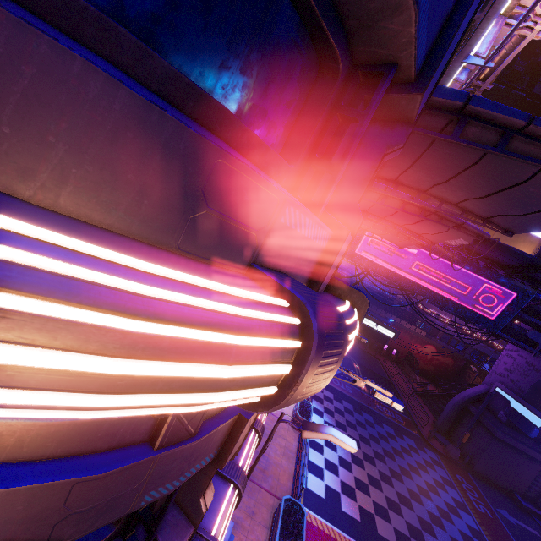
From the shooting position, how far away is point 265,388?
156 cm

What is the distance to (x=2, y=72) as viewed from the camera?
1.05m

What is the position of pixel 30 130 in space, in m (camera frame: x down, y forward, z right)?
(-0.58, 1.13, -1.00)

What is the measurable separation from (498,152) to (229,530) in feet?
41.9

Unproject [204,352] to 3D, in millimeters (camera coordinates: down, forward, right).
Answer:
(356, 1167, -283)

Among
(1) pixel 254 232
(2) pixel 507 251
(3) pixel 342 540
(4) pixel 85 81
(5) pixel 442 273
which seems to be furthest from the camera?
(5) pixel 442 273

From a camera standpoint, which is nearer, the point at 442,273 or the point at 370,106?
the point at 370,106

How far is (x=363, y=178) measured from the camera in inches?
131

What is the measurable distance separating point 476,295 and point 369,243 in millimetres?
9213

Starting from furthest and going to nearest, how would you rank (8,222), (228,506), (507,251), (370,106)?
1. (507,251)
2. (228,506)
3. (370,106)
4. (8,222)

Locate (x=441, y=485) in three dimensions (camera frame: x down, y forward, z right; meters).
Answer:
(14.53, 18.27, 11.56)

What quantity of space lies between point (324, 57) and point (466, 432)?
29545 millimetres

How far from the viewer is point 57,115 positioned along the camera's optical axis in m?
1.14

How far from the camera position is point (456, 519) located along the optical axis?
15.8m

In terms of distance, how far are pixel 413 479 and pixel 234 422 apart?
68.0 ft

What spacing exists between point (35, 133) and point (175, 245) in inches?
29.9

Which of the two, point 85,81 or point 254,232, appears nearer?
point 85,81

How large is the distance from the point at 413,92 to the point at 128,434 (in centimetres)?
405

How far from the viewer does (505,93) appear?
59031 mm

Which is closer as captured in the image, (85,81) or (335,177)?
(85,81)

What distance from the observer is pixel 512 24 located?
42.3 ft

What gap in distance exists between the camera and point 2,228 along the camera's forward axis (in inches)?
33.4

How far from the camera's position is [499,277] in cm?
2083
